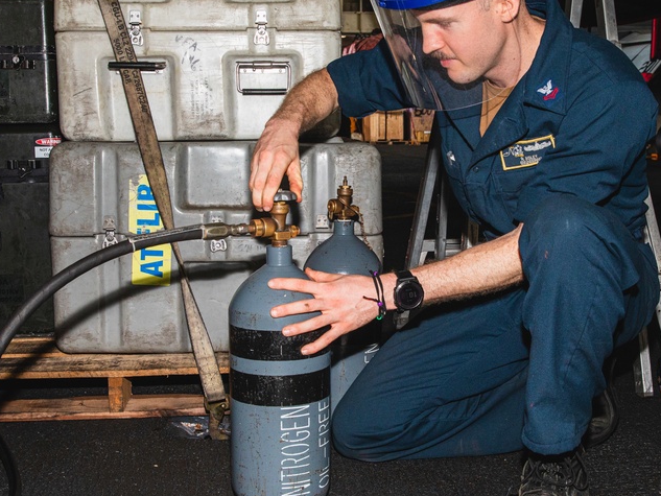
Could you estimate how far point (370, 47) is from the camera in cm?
250

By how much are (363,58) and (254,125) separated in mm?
539

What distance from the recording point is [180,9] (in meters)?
2.60

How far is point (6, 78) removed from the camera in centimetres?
273

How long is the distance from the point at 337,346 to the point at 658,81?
7.36 metres

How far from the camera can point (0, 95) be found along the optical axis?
2.74m

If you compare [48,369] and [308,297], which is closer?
[308,297]

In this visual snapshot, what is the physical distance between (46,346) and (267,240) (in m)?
0.96

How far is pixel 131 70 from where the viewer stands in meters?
2.57

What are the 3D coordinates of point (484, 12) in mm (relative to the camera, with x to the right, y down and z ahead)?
(369, -568, 1771)

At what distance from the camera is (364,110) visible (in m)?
2.42

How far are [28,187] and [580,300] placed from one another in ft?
6.79

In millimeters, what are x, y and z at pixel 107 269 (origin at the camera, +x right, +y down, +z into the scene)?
(-788, 76, 2614)

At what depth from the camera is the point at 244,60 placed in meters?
2.64

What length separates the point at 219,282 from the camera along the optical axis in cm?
267

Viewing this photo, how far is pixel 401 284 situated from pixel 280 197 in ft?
1.30

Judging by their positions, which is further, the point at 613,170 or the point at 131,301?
the point at 131,301

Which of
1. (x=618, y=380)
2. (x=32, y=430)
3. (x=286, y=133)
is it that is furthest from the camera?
(x=618, y=380)

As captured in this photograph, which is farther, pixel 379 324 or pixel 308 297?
pixel 379 324

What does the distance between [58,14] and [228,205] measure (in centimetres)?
90

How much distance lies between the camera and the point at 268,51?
264 cm

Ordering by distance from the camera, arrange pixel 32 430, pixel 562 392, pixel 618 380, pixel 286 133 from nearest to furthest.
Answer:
pixel 562 392, pixel 286 133, pixel 32 430, pixel 618 380

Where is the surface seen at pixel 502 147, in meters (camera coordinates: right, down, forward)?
(0.46, -0.27, 1.97)
